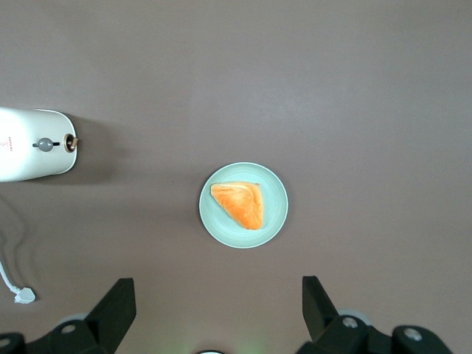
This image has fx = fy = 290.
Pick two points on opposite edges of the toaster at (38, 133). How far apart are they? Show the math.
Physical size ~ 13.0 cm
Endpoints: (38, 109), (38, 177)
Size in the image = 177 - 109 = 68 px
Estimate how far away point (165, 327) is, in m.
0.706
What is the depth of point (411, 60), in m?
0.623
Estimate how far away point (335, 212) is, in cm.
67.2
